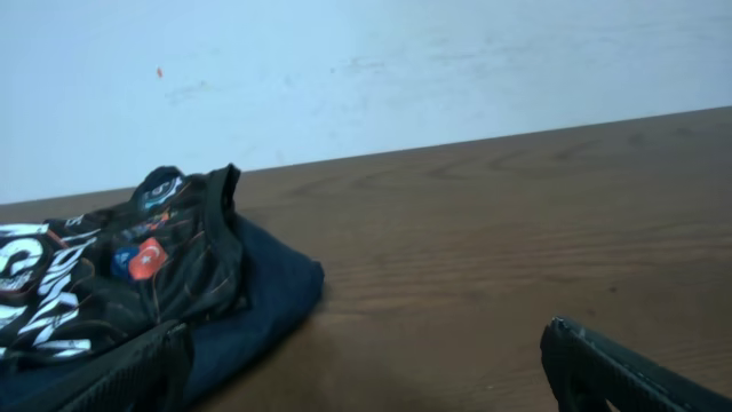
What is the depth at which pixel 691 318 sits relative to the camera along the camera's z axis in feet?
0.953

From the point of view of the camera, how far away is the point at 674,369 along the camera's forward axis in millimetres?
257

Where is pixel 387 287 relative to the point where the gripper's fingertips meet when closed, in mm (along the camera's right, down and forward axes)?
(19, 43, 255)

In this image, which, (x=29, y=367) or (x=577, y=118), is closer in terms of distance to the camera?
(x=29, y=367)

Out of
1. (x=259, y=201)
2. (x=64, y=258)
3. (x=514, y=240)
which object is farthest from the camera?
(x=259, y=201)

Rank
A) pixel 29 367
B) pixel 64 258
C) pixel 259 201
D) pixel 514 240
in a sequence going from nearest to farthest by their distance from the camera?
pixel 29 367 < pixel 64 258 < pixel 514 240 < pixel 259 201

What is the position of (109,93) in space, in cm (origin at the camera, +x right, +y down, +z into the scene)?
(-37.6, -16.4, 53.3)

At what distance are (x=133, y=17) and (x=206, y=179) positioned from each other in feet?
1.035

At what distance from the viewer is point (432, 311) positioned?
12.62 inches

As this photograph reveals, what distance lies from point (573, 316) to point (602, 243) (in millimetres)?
116

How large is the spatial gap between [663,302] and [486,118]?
1.260 ft

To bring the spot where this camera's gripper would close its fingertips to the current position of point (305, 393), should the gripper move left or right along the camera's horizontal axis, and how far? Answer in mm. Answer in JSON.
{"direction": "left", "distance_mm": 44}

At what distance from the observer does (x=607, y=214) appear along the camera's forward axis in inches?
16.48

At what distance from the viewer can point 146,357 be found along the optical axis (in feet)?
0.251

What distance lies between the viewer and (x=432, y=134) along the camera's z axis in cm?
61.4

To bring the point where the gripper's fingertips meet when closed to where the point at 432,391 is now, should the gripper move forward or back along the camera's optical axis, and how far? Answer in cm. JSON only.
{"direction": "forward", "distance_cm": 16.4}

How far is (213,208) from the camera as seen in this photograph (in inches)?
11.50

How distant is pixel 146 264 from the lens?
0.821ft

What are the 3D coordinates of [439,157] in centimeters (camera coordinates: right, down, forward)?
(11.3, -7.8, 58.8)

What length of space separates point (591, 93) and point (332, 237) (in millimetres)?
507

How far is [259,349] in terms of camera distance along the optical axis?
263 mm

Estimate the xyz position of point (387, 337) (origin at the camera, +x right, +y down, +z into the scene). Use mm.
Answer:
(15, 106, 302)

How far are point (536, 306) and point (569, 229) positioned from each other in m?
0.128

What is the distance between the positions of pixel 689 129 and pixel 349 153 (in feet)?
1.801

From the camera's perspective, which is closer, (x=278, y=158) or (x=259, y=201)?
(x=259, y=201)

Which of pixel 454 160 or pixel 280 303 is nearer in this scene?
pixel 280 303

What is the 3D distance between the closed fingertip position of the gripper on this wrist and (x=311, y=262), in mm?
220
